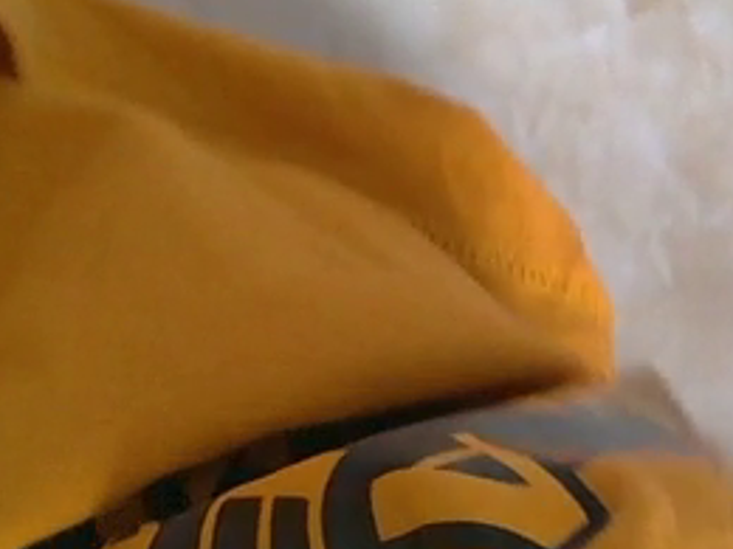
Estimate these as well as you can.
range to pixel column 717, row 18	0.388 m.
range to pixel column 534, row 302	0.255 m.
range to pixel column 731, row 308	0.398 m.
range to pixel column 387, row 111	0.246 m.
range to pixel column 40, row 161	0.202 m.
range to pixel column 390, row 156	0.246 m.
